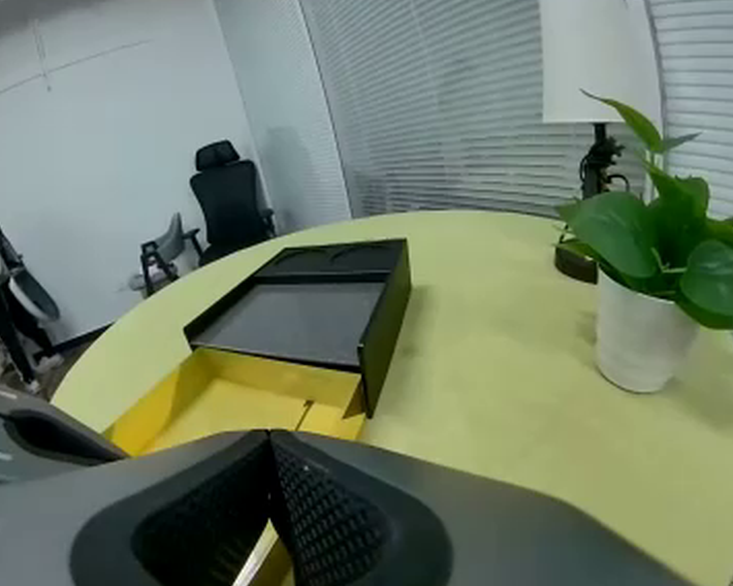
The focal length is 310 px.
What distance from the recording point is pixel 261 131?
1.790m

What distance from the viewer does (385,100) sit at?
0.945 metres

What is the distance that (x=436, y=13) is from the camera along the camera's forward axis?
0.654m

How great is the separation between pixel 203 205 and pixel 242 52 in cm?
110.8

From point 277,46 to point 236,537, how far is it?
174.8 cm

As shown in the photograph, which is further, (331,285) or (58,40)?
(58,40)

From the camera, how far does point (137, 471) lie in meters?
0.061

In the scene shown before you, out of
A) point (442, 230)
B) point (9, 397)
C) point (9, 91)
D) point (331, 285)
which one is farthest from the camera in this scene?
point (9, 91)

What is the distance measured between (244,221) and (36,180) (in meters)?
1.643

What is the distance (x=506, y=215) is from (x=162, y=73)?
236.3 cm

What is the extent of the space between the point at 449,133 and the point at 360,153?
439 millimetres

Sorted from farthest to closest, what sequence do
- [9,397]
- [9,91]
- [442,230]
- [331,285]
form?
[9,91] → [442,230] → [331,285] → [9,397]

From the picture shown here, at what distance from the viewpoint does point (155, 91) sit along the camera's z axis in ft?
5.263

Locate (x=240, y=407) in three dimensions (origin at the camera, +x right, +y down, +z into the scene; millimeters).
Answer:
(-120, 118, 286)

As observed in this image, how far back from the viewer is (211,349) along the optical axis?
297mm

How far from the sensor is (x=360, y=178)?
1238 mm

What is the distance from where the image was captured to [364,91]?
0.989 meters

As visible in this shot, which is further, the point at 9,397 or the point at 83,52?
the point at 83,52

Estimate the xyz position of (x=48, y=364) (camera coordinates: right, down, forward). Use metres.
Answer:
(-2.302, 0.606, 1.528)

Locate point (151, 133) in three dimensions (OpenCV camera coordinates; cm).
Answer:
(-147.1, -116.3, 169.2)

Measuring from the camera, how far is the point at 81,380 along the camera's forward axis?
33.5 centimetres

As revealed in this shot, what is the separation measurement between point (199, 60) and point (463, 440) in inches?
102.59

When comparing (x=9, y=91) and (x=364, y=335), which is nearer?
(x=364, y=335)
